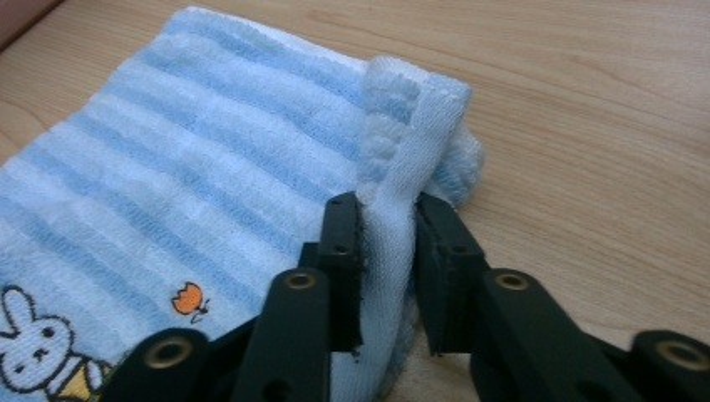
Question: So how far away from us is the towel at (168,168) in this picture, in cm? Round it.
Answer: Roughly 12 cm

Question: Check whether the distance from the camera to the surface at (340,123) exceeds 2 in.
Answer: Yes

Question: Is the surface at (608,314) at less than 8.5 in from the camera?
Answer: Yes

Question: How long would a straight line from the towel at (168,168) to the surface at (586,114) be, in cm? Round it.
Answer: Roughly 14 cm

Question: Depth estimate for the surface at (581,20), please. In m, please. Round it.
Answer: Roughly 0.15 m

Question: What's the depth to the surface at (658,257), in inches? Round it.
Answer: Roughly 4 in

